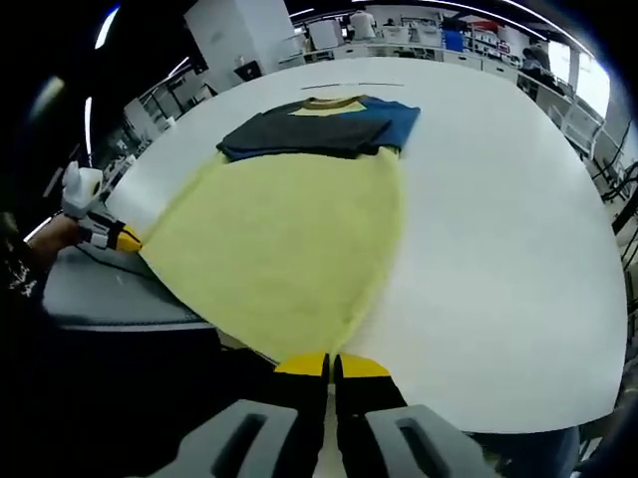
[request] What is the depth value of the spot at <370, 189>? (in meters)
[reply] Estimated at 0.182 meters.
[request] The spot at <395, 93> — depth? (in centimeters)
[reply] 31.9 centimeters or so.
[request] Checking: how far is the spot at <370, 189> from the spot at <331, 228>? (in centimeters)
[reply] I get 5.4 centimeters.
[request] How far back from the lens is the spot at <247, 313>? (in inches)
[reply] Depth: 5.8 inches.
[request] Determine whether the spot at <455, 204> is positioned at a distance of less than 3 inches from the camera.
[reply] No
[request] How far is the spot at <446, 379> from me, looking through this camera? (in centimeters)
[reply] Roughly 10.0 centimeters.
